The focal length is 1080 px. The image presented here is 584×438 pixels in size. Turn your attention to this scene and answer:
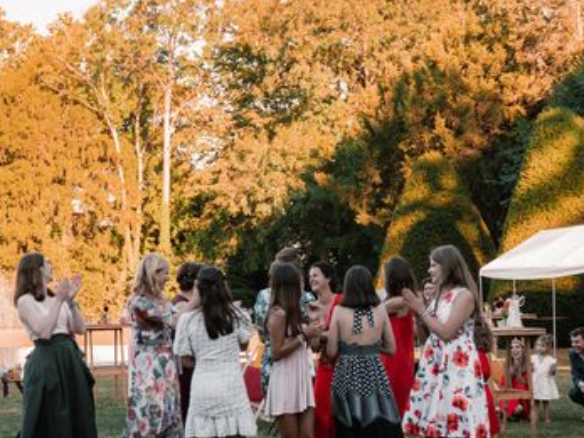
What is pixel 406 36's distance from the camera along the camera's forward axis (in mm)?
46432

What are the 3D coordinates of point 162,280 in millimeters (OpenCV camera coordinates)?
(-1066, 505, 8877)

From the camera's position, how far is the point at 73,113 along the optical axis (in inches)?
1925

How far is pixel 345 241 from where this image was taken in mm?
42190

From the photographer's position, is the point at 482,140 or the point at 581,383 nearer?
the point at 581,383

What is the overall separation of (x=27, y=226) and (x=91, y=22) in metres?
9.56

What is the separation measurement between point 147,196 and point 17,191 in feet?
19.0

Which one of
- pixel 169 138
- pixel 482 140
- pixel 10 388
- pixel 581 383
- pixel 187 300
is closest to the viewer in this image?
pixel 187 300

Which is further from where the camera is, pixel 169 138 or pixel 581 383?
pixel 169 138

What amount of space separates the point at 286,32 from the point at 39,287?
3750cm

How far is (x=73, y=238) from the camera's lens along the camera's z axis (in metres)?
49.5

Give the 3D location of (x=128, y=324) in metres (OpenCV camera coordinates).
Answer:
(-1.37, 0.88, 9.06)

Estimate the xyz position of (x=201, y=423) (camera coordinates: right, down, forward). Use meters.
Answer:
(-0.64, 1.43, 7.52)

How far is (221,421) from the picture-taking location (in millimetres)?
7480

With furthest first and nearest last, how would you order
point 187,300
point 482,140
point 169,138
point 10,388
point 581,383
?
point 169,138 > point 482,140 > point 10,388 > point 581,383 > point 187,300

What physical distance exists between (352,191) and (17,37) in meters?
23.5

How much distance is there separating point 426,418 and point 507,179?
30036 mm

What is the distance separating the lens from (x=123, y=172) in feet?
157

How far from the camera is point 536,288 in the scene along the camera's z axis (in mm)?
28975

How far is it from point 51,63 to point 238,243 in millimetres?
12473

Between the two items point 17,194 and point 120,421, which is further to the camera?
point 17,194

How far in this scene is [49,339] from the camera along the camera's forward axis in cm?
858

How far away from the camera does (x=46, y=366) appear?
28.1 ft
